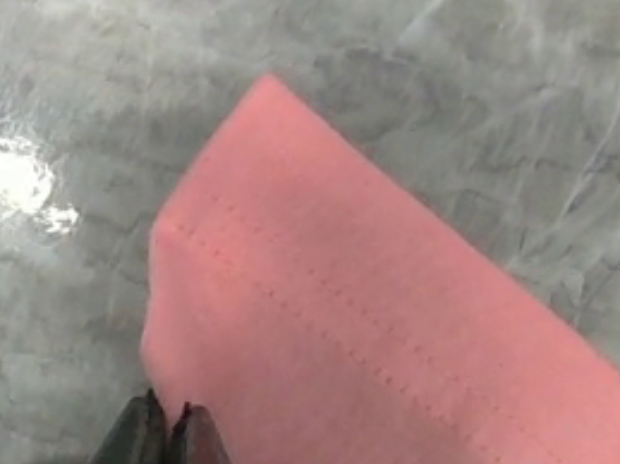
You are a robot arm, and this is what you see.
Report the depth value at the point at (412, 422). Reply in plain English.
Roughly 15.8 cm.
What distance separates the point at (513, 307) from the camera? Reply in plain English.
Its depth is about 16.0 cm.
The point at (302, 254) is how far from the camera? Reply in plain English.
Around 15.4 cm.
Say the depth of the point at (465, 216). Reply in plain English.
Somewhere near 15.8 cm.
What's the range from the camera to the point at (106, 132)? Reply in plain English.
It's 14.7 cm away.
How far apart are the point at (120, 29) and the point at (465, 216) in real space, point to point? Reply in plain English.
Close to 6.3 cm.
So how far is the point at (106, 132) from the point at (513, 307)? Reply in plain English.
Looks like 7.3 cm.
